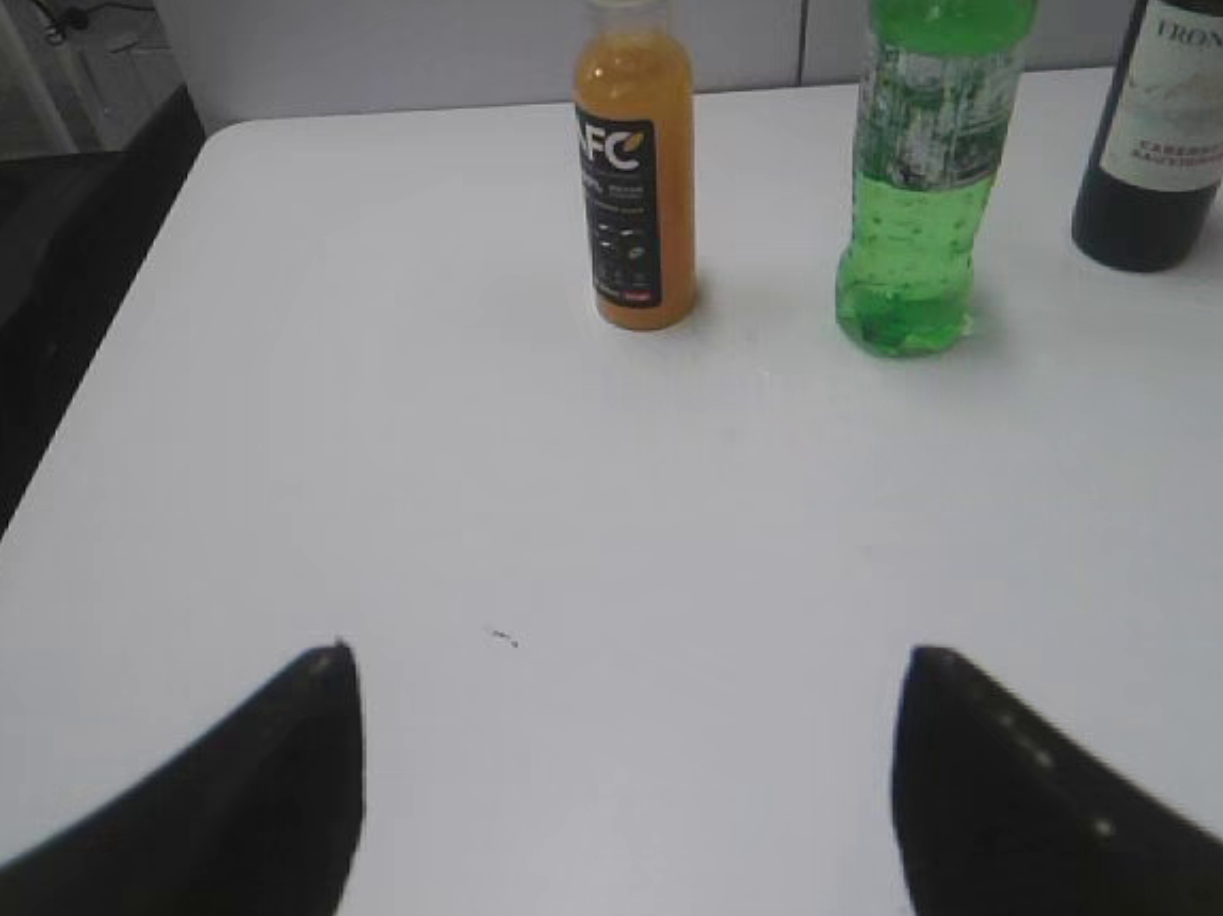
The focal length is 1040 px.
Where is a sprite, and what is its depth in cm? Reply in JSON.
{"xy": [947, 24], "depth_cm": 37.4}
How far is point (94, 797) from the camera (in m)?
0.365
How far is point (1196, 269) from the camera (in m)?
0.529
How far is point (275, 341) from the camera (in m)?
0.533
